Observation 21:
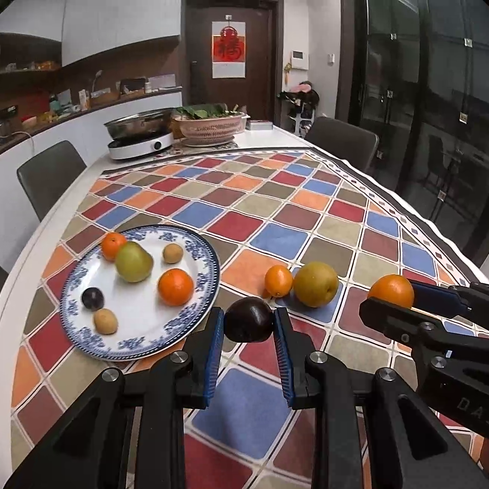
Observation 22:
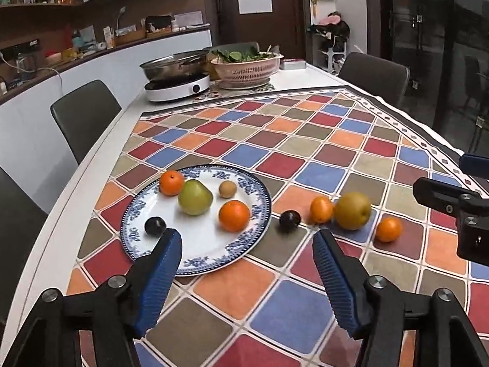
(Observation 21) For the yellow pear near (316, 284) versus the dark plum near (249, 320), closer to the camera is the dark plum.
